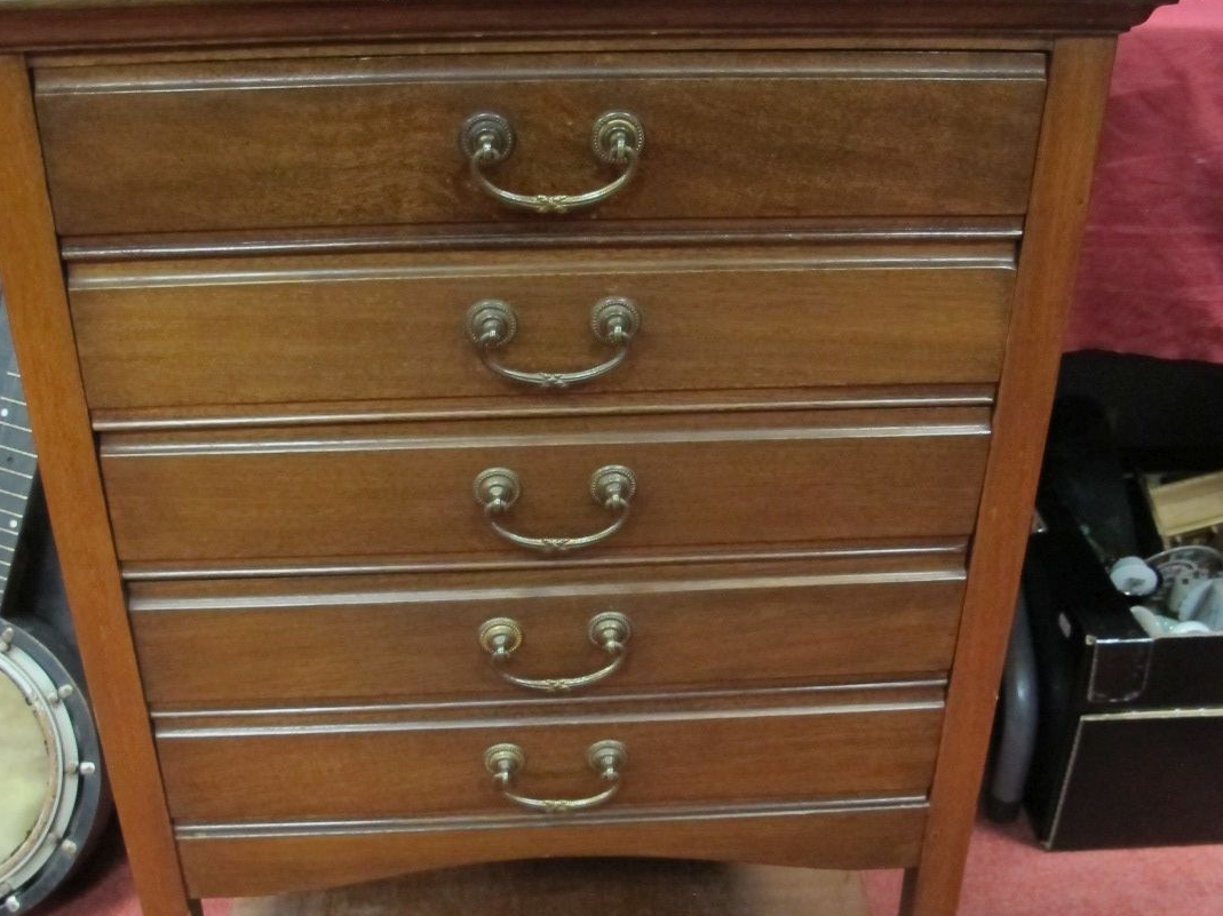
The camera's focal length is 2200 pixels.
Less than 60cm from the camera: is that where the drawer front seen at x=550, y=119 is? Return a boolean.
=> False
